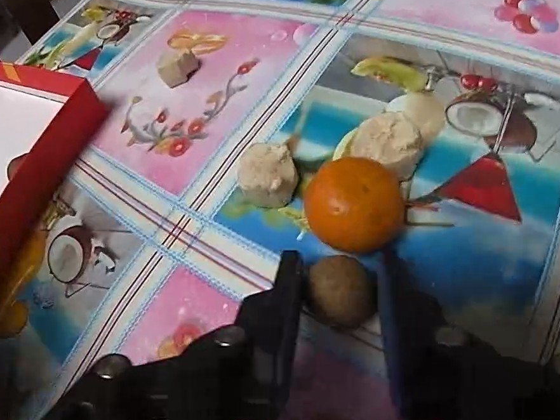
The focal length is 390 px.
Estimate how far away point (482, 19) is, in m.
0.20
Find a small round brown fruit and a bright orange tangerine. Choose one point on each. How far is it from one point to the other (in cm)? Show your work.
Small round brown fruit: at (341, 291), depth ≈ 11.1 cm
Bright orange tangerine: at (353, 203), depth ≈ 11.5 cm
Offset across the image ≈ 2.6 cm
Depth offset = 11.5 - 11.1 = 0.4 cm
Total distance = sqrt(offset across the image^2 + depth offset^2) = sqrt(2.6^2 + 0.4^2) = 2.6 cm
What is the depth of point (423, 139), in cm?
15.6
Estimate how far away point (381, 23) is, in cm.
20.7
